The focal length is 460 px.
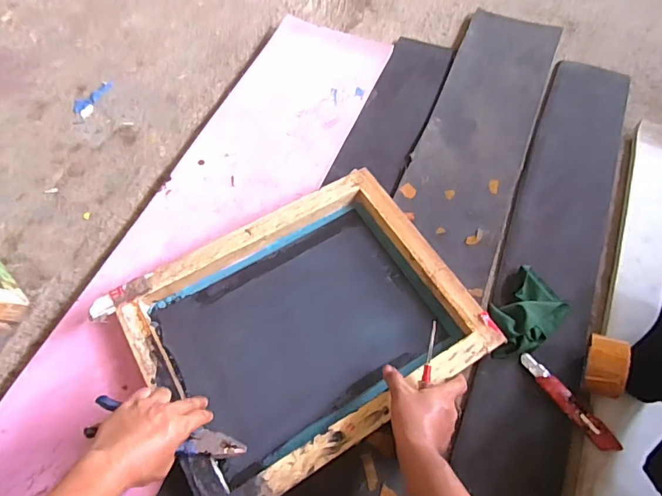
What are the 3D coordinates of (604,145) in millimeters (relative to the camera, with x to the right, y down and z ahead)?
(533, -201, 890)

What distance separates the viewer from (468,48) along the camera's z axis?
3.320 ft

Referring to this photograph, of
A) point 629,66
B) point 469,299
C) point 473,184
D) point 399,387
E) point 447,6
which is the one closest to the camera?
point 399,387

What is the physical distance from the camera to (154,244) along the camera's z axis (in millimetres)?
776

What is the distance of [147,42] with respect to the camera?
1.031 meters

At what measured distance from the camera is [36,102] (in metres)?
0.947

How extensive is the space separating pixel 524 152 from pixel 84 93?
0.911 m

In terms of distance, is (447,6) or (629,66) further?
(447,6)

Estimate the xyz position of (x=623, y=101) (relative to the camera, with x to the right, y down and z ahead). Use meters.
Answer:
(0.610, -0.305, 0.953)

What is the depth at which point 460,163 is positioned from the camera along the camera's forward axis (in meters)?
0.872

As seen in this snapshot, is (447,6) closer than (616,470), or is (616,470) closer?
(616,470)

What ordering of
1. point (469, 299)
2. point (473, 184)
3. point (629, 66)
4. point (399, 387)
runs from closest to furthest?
point (399, 387) < point (469, 299) < point (473, 184) < point (629, 66)

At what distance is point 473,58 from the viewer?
998 millimetres

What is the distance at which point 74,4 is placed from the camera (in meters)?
1.082

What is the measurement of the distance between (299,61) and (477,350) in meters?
0.698

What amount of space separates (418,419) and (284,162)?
0.523 meters

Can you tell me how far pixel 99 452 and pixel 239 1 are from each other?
1029 millimetres

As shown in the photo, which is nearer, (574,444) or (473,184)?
(574,444)

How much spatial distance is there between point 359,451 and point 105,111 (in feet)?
2.681

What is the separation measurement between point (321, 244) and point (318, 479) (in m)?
0.359

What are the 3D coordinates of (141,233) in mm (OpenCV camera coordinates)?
(-326, -26, 784)

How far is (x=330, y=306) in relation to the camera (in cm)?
76.0

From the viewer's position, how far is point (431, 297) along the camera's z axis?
72.4 centimetres
